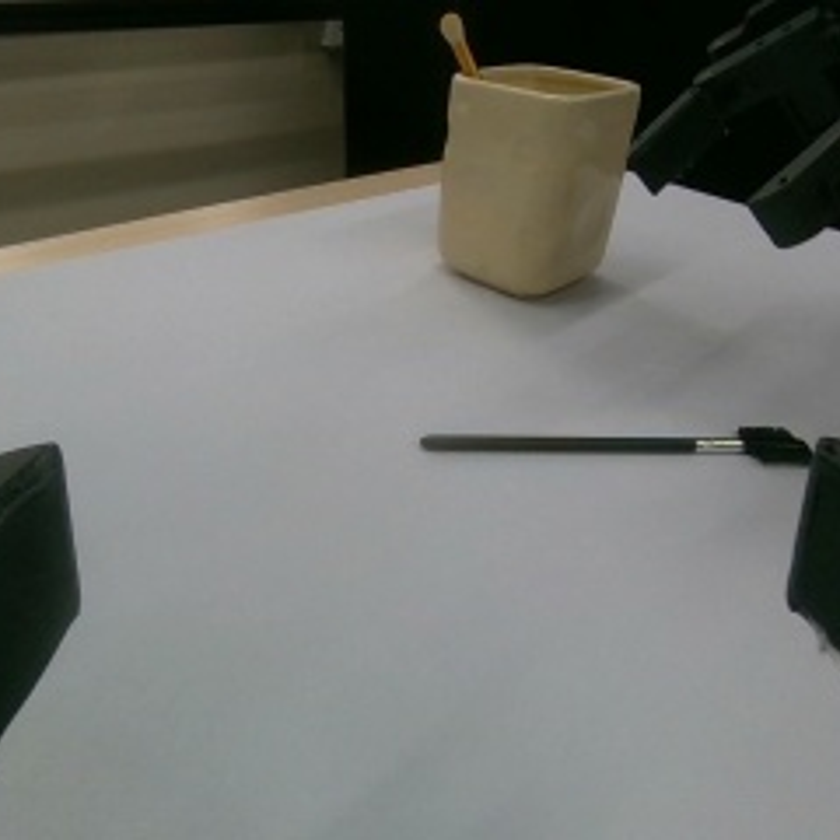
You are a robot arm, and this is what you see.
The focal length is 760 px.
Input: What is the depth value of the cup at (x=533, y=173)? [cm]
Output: 38.9
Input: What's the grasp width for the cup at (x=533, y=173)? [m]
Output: 0.099
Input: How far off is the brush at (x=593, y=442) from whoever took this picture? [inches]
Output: 12.2
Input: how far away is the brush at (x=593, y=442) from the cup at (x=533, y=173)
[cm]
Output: 15.8
